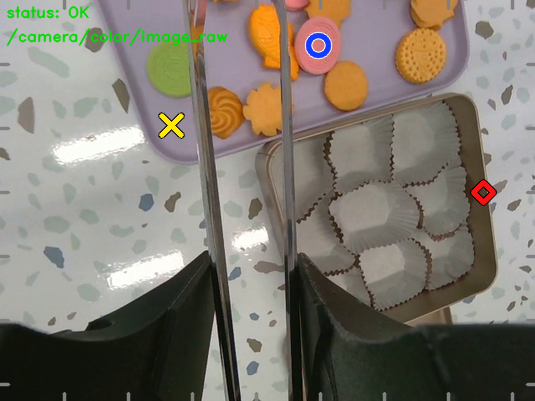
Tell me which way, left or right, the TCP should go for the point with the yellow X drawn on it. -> Left
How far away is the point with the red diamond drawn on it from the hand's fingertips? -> About 9.5 in
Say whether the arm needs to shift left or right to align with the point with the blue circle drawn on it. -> Right
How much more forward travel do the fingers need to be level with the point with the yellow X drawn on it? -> About 5.9 in
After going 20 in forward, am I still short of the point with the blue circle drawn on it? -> No
